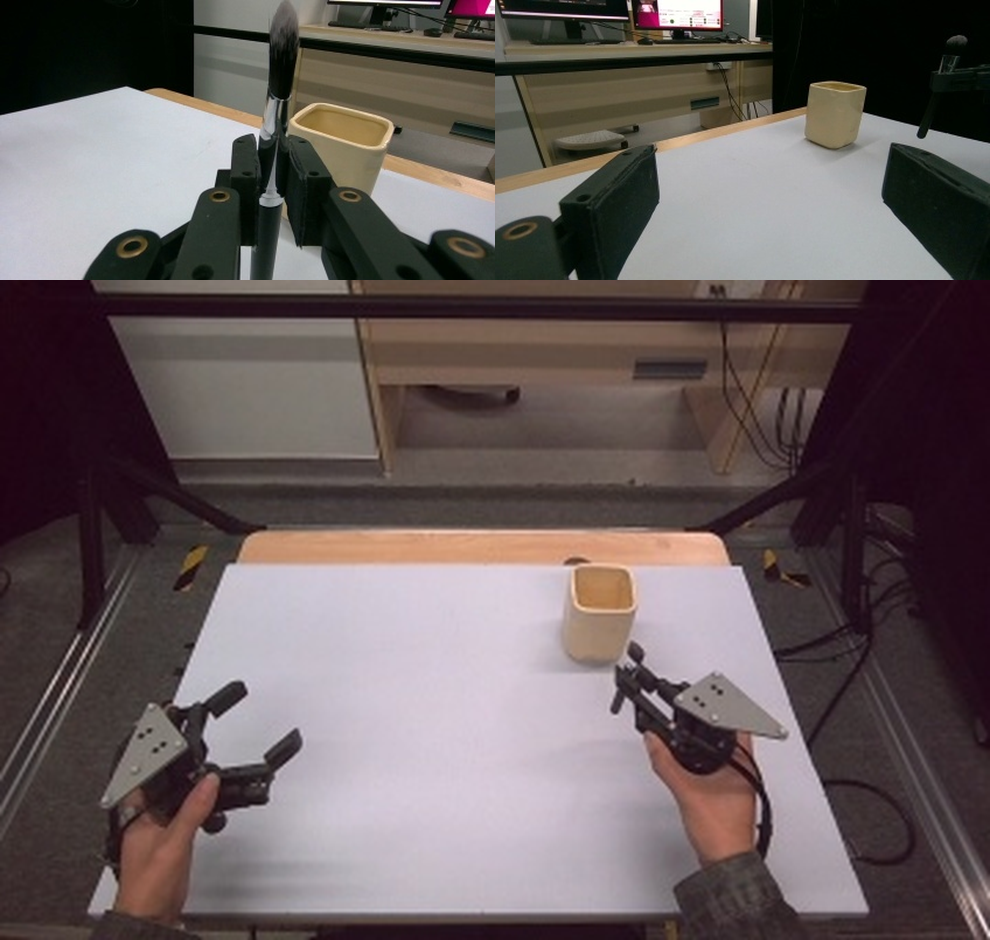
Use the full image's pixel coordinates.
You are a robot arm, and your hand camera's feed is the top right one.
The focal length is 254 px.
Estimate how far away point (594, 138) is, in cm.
176.8
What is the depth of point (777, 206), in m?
0.312
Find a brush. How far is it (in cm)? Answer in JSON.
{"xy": [949, 63], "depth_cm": 33.1}
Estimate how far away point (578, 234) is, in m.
0.060
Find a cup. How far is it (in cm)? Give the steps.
Location: (835, 113)
Edge pixels: (806, 110), (860, 119)
Size in the image = √((860 − 806)² + (119 − 110)²) = 55 px
Physical size ≈ 9.8 cm
Depth = focal length × physical size / size in the image = 254 × 9.8 / 55 = 45.3 cm
